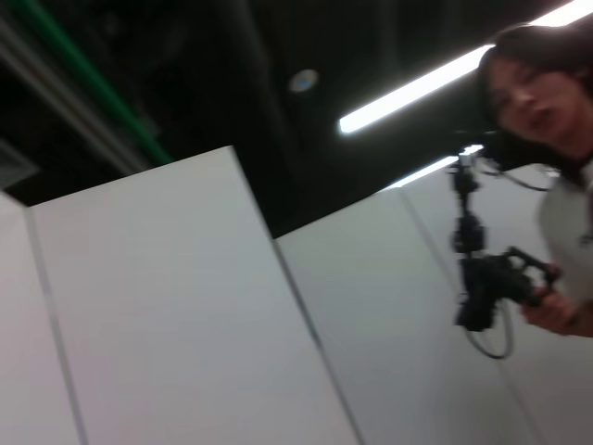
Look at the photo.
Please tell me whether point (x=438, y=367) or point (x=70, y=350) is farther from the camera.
point (x=438, y=367)
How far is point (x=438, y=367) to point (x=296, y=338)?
approx. 0.60 m
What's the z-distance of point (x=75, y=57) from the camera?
approx. 2.35 m
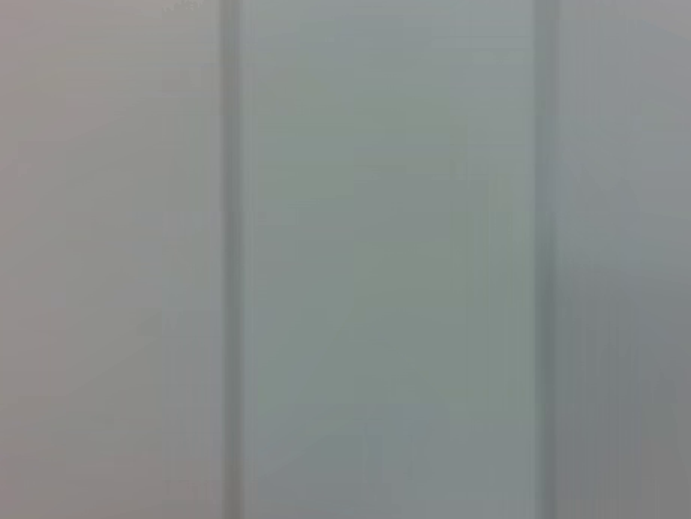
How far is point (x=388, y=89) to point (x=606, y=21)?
approx. 0.20 m
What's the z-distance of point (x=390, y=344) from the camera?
approx. 0.50 m
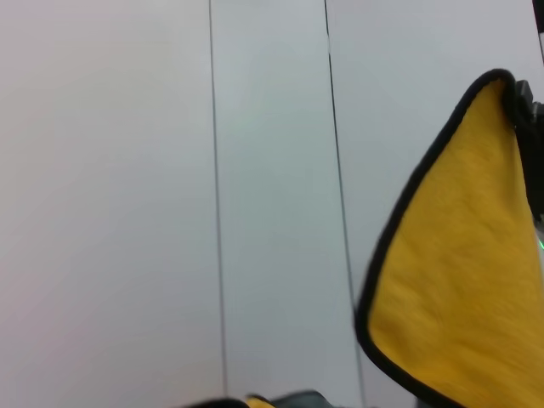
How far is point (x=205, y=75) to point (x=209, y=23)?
approx. 0.08 m
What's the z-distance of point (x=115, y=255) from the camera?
approx. 0.57 m
